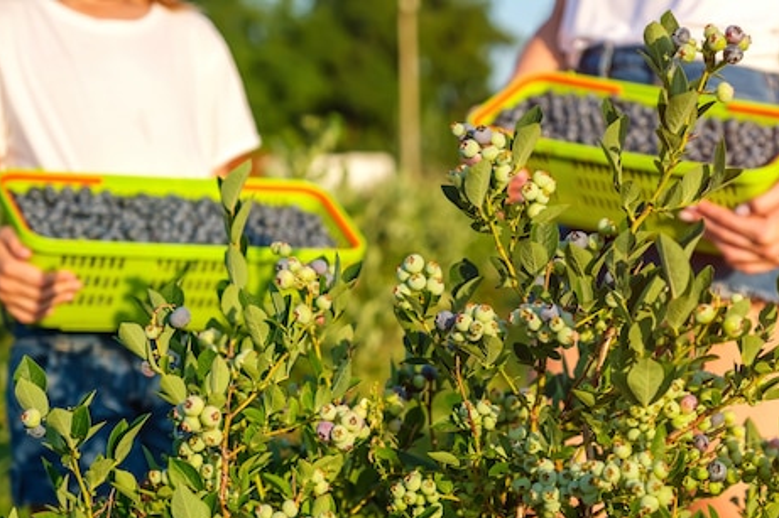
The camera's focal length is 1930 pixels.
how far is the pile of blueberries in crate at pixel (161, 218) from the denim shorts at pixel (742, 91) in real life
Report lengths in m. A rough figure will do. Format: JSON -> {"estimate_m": 0.6}
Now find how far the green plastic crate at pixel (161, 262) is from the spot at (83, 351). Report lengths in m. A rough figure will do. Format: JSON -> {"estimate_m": 0.2}
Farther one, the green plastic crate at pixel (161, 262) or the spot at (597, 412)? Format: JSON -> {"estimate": "green plastic crate at pixel (161, 262)"}
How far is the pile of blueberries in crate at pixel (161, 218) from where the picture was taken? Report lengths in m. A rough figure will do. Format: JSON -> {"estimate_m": 1.9}
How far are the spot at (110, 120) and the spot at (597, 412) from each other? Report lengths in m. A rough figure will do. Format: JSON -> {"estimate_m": 0.8}
